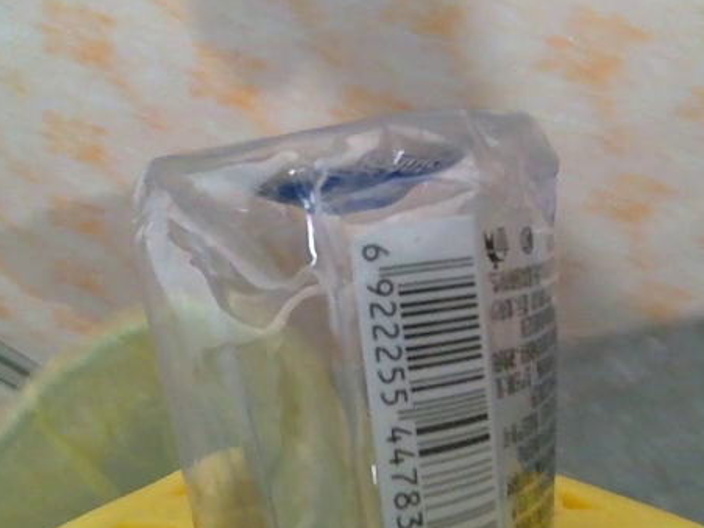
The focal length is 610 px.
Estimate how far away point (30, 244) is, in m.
0.555
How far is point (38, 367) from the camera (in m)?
0.747
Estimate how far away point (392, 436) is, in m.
0.063
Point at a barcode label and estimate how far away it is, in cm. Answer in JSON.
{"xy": [417, 283], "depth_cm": 6.4}
